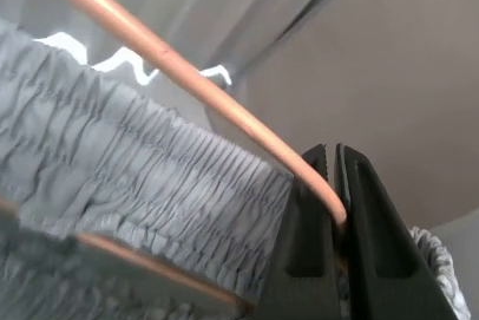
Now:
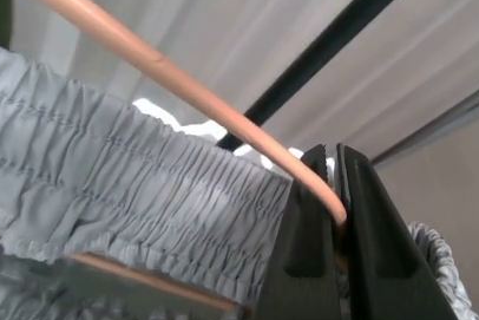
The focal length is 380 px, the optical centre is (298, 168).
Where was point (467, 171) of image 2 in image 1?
[353, 46]
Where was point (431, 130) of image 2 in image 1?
[314, 11]
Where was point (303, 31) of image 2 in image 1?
out of view
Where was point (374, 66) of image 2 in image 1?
out of view
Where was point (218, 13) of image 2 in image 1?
out of view
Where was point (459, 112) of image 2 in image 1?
out of view
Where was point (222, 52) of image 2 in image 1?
out of view
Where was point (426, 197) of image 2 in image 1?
[319, 83]
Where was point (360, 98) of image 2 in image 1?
out of view
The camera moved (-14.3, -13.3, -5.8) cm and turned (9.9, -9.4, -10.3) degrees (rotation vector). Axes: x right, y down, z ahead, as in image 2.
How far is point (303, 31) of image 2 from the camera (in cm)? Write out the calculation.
Match in image 1: out of view, so can't triangulate
Estimated depth ≈ 102.0 cm
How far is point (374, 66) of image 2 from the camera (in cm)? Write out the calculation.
Match in image 1: out of view, so can't triangulate
Estimated depth ≈ 117.3 cm
